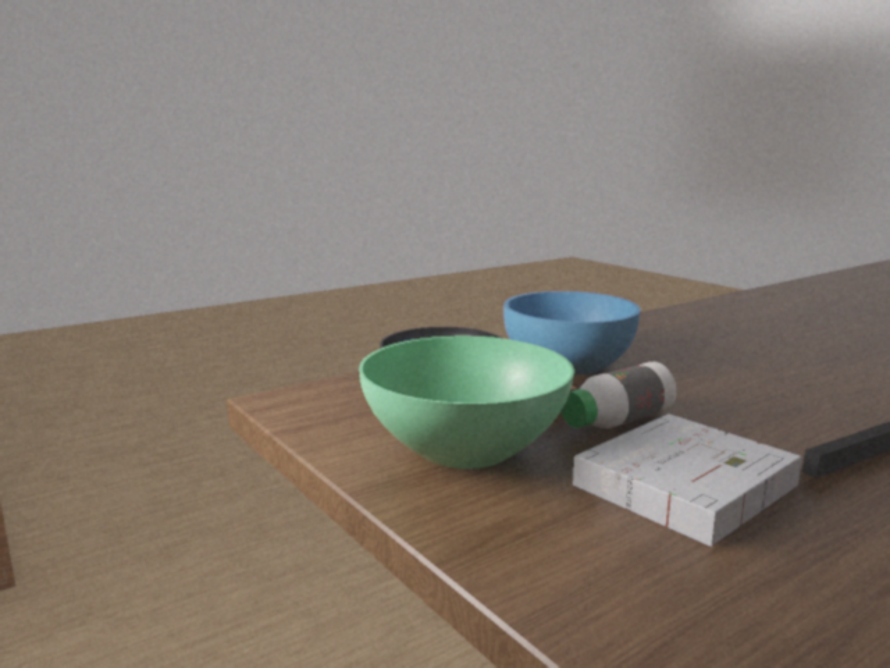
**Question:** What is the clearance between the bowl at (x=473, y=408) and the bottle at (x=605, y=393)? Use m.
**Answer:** 0.017 meters

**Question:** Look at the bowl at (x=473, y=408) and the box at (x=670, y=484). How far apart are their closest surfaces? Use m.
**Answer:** 0.029 meters

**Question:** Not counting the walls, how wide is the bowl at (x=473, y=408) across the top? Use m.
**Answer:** 0.157 meters

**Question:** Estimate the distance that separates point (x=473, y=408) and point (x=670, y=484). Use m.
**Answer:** 0.135 meters

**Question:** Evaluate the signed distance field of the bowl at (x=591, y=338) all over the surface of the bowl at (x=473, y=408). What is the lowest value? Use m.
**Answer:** 0.093 meters

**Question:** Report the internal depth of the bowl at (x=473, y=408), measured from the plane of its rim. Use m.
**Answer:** 0.066 meters

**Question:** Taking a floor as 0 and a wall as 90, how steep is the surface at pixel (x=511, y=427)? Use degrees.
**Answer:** 68°

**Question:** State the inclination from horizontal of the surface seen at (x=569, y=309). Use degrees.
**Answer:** 80°

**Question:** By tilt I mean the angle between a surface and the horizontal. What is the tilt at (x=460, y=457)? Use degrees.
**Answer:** 46°

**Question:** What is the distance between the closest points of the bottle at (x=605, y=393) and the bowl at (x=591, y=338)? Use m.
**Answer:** 0.056 meters

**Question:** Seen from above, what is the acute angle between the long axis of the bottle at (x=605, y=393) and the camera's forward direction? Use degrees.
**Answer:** 56°

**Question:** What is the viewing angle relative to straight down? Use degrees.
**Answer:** 74°

